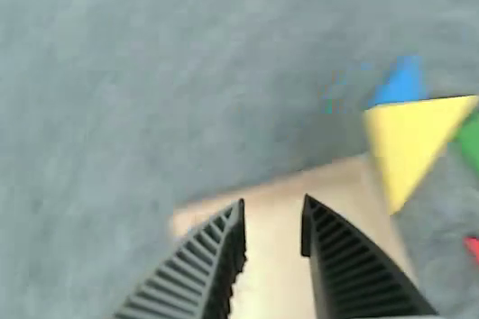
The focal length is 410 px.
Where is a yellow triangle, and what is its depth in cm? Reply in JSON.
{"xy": [409, 133], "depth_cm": 25.3}
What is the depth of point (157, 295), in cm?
9.0
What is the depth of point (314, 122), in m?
0.257
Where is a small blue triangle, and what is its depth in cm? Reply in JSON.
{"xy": [403, 86], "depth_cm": 26.5}
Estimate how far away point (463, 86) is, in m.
0.270
